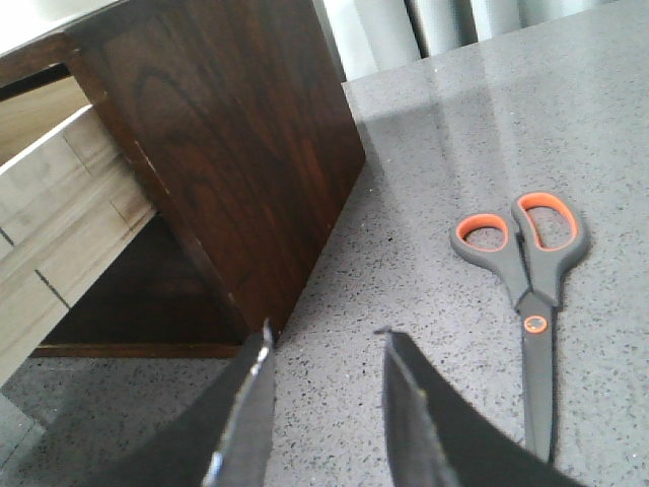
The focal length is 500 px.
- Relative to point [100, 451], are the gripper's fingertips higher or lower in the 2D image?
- higher
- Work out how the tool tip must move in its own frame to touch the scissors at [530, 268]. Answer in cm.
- 11.6cm to the right, 4.6cm down, 15.6cm forward
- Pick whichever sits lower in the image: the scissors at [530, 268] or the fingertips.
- the fingertips
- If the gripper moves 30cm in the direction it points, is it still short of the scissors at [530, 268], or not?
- no
